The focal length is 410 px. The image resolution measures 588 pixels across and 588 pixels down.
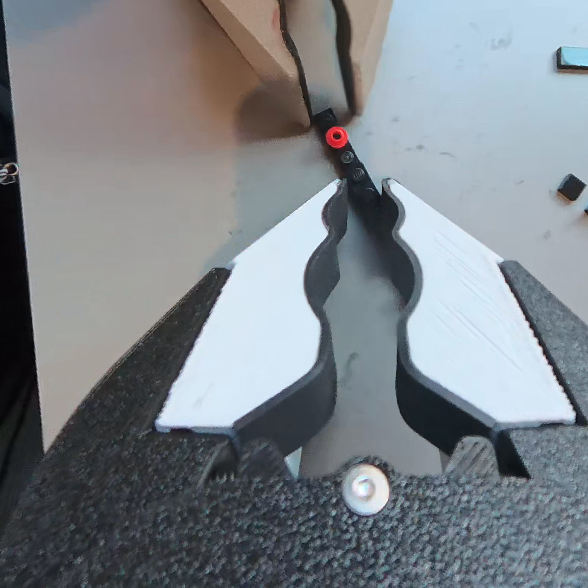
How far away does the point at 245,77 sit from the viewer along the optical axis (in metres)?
0.150

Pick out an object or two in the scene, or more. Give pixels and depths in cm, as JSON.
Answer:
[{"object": "red stud", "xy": [335, 136], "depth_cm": 14.4}, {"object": "plate", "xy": [359, 176], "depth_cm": 14.4}]

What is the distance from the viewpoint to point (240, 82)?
5.91 inches

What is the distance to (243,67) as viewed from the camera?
14.9 centimetres

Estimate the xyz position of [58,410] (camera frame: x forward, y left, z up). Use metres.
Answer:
(0.166, 0.076, -0.036)

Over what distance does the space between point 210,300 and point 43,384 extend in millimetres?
103

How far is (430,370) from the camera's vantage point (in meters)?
0.071

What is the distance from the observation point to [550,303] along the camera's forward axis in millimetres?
79

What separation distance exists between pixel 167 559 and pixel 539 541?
1.65 inches

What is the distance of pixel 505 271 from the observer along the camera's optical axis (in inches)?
3.43

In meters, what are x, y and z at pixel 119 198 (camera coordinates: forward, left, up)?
(0.158, 0.061, 0.037)

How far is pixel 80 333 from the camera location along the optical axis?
163mm

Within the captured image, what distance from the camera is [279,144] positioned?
151 millimetres

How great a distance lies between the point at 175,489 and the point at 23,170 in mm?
143
